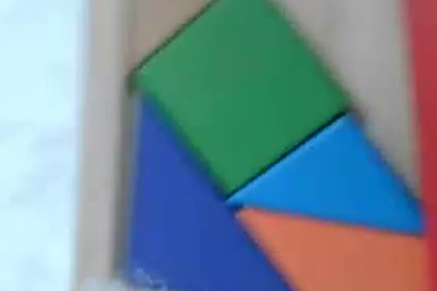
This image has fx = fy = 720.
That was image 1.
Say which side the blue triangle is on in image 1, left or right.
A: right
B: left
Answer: A: right
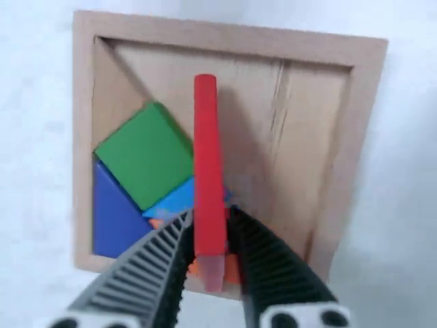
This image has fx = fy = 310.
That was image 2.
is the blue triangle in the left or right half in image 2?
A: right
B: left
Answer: B: left
